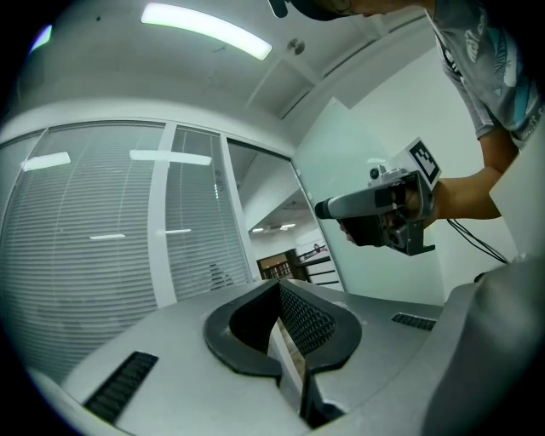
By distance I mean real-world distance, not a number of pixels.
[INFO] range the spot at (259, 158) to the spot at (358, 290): 3.2 m
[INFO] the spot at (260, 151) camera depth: 1.5 m
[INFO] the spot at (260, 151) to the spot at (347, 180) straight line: 1.1 m
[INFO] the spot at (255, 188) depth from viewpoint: 3.3 m
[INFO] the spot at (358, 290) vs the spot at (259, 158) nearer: the spot at (358, 290)
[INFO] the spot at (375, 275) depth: 1.0 m
